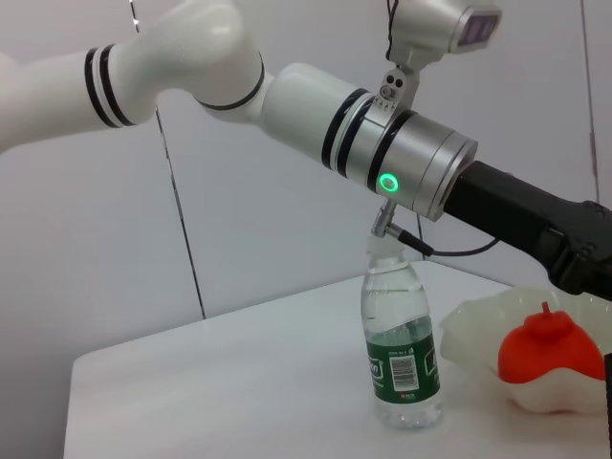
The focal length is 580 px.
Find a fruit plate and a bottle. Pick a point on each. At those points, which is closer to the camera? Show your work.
Fruit plate: pixel (476, 327), depth ≈ 60.7 cm
Bottle: pixel (396, 317), depth ≈ 49.3 cm
Depths: 49.3 < 60.7
Closer: bottle
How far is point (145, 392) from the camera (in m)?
0.694
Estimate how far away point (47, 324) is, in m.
0.866
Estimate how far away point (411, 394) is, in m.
0.502
